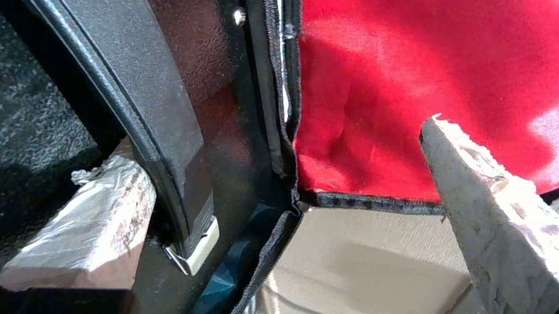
Q1. Depth to the spot at pixel <451, 154>, please.
A1. 0.100 meters

Q2. is the spot at pixel <94, 221> further away than 0.1 meters from cam
(yes/no)
A2. no

Q3. For this image, is the spot at pixel <491, 233> less than 0.2 meters away from the camera? (yes/no)
A3. yes

Q4. How far into the scene is the spot at pixel <470, 179>, counting from the camera?
A4. 0.090 meters

Q5. How much distance separates the camera from the spot at pixel <75, 248>?
A5. 0.067 meters

Q6. How far away does the spot at pixel <540, 210> sit from the point where this was shot?
A6. 0.079 meters

Q7. What's the z-distance of the spot at pixel <523, 239> from the camera?
A7. 0.071 meters

